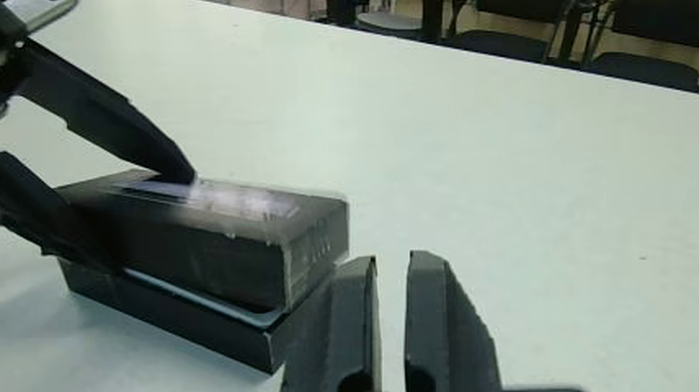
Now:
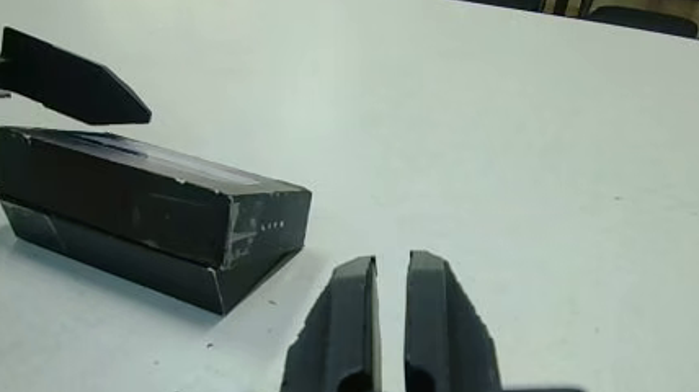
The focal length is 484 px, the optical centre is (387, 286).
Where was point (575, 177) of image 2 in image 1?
[596, 236]
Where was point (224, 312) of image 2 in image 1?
[273, 372]
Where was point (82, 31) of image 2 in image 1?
[118, 78]
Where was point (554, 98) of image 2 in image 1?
[571, 155]
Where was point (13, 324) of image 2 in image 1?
[69, 378]
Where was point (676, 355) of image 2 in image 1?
out of view
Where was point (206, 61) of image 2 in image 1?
[238, 111]
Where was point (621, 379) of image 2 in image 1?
out of view
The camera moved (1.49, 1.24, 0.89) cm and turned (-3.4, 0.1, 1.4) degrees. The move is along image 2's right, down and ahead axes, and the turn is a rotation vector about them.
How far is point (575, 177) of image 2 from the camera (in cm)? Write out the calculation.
Match in image 1: (596, 236)
Lens distortion: small
With the camera's turn undone = (596, 236) rotated by (3.4, -0.1, -1.4) degrees = (595, 202)
Parallax in y = 202 - 177 = 25 px
Pixels from centre = 202 - 286 = -84 px
Depth = (focal length * move down - pixels from centre * move ahead) / parallax = (484 * 1.24 - (-84) * 0.89) / 25 = (600.16 - (-74.76)) / 25 = 674.92 / 25 = 27.0 cm
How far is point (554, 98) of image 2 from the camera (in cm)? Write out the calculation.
Match in image 1: (571, 155)
Lens distortion: small
With the camera's turn undone = (571, 155) rotated by (3.4, -0.1, -1.4) degrees = (570, 119)
Parallax in y = 119 - 98 = 21 px
Pixels from centre = 119 - 286 = -167 px
Depth = (focal length * move down - pixels from centre * move ahead) / parallax = (484 * 1.24 - (-167) * 0.89) / 21 = (600.16 - (-148.63)) / 21 = 748.79 / 21 = 35.7 cm
